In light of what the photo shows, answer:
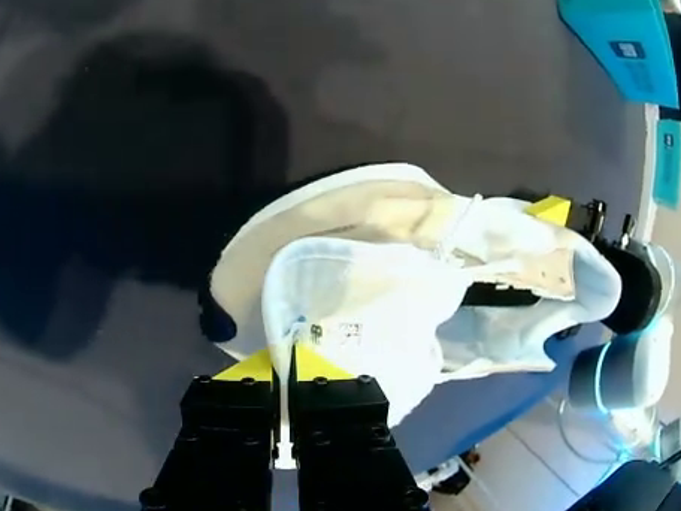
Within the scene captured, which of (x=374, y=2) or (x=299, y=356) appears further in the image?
(x=374, y=2)

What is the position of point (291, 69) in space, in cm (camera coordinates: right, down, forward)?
(-2.3, -9.8, 14.5)

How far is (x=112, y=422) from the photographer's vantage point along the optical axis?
0.554 feet

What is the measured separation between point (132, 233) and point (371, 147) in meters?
0.14

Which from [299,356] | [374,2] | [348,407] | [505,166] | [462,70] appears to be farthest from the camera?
[505,166]

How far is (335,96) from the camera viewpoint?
0.16m

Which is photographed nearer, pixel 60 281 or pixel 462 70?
pixel 60 281

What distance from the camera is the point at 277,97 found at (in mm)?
147

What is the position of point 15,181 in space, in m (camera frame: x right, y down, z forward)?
(-0.171, -0.035, 0.097)

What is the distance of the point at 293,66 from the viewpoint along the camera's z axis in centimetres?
14.4

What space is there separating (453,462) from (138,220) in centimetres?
265.0

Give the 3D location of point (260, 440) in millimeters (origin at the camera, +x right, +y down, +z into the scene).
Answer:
(-18, 48, 70)

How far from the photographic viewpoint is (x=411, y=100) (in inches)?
7.10

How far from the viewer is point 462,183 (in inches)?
8.63

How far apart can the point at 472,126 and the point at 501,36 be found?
0.318 feet

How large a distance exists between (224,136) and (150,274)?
0.280 ft

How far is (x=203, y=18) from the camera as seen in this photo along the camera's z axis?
4.55 inches

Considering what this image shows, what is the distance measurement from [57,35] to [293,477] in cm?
40.6

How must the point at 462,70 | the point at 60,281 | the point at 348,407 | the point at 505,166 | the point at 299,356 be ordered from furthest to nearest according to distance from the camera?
1. the point at 505,166
2. the point at 462,70
3. the point at 60,281
4. the point at 299,356
5. the point at 348,407

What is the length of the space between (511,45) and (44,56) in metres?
0.34

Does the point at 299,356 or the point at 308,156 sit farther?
the point at 308,156

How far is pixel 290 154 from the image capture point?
0.528ft

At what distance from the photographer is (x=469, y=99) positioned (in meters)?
0.20
